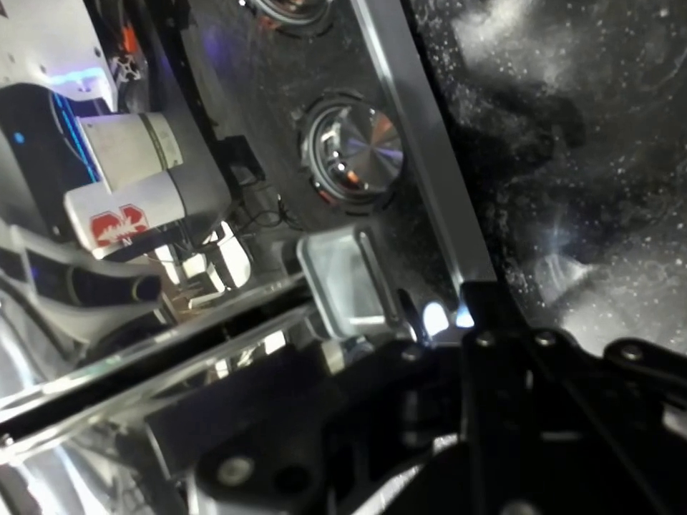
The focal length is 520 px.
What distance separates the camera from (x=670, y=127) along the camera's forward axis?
0.470ft

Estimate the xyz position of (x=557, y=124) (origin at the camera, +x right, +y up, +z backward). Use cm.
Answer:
(7.0, 4.4, -16.7)

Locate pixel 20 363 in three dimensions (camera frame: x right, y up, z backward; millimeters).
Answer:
(-79, -26, -136)

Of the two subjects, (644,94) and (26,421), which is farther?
(644,94)

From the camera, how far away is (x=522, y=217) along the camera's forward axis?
0.189 meters

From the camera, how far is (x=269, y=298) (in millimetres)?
145

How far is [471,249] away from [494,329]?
0.203 ft

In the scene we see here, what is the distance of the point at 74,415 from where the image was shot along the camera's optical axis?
12.5 centimetres

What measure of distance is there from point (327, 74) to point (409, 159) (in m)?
0.038

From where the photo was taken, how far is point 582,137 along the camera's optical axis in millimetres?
163

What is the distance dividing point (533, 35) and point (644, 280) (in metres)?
0.087

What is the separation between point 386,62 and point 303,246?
76 mm

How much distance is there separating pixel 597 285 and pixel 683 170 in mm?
48

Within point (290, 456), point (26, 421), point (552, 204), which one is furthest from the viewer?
point (552, 204)

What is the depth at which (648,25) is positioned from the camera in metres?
0.139

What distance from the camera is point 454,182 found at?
0.189 m

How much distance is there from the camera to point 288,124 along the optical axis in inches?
6.31

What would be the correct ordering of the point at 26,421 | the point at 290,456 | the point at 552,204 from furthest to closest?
the point at 552,204, the point at 26,421, the point at 290,456

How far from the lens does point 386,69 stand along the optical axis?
0.177 m

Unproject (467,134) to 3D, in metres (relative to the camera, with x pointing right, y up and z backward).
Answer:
(0.046, 0.046, -0.193)

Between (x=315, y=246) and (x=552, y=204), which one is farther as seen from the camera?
(x=552, y=204)

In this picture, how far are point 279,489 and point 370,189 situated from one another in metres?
0.096

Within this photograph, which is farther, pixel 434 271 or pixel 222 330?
pixel 434 271
